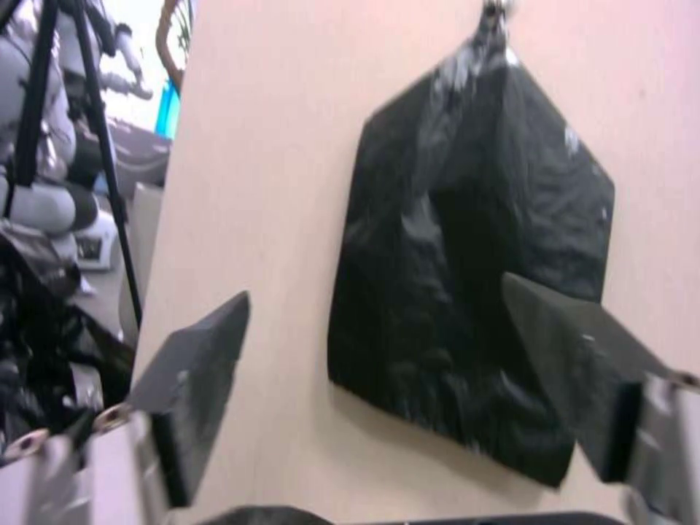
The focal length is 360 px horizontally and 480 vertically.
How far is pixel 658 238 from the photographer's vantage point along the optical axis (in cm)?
36.5

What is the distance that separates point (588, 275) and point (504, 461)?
0.187 m

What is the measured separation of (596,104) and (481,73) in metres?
0.125

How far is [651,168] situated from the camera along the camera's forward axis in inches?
14.45

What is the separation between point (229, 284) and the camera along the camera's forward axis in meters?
0.635

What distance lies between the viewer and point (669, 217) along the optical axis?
361mm

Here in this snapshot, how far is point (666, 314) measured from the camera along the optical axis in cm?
36.3

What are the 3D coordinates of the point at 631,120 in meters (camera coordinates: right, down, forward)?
(0.298, -0.116, 0.373)

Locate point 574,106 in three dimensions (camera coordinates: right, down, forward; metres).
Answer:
(0.252, -0.135, 0.396)

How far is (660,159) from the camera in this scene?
363mm

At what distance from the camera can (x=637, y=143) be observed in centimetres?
37.2

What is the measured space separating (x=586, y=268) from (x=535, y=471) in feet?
0.605

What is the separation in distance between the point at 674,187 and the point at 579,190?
0.086m

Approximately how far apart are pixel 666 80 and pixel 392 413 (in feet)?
1.350

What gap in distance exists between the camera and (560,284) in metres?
0.391

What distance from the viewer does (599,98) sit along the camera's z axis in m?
0.385

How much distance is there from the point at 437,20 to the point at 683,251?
336 mm

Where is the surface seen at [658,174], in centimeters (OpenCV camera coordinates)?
(31.9, -7.1, 36.4)
